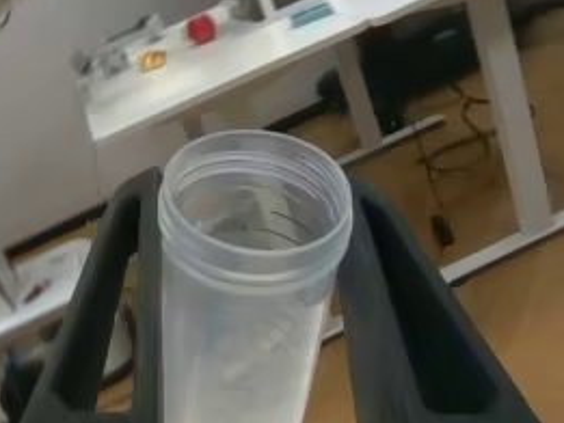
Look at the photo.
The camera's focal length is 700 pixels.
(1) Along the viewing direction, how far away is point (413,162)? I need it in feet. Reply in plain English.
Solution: The camera is 8.2 feet from point (413,162).
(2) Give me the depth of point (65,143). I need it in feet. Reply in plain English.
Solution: 10.0 feet.
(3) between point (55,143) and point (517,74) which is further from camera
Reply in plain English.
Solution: That's point (55,143).
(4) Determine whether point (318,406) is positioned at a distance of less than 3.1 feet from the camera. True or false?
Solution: false
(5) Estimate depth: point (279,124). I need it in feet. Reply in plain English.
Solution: Depth: 10.9 feet.
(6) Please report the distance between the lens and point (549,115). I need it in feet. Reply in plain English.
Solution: The depth is 8.2 feet.
